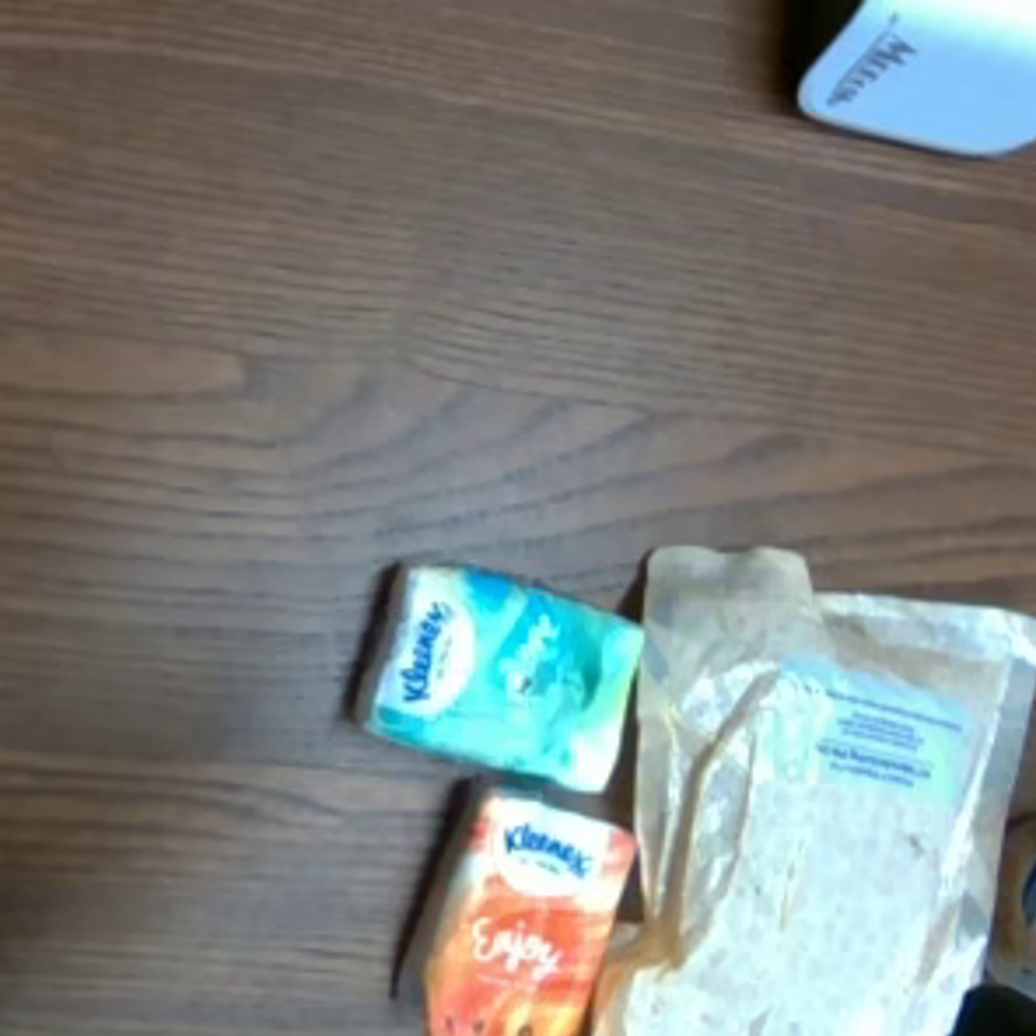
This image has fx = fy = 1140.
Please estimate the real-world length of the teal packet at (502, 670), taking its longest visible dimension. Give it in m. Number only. 0.075
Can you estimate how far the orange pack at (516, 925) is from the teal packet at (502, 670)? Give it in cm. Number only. 7.5
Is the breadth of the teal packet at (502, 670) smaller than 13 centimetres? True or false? True.
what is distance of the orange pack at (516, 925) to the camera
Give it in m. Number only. 0.332
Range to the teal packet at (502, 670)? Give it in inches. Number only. 12.9
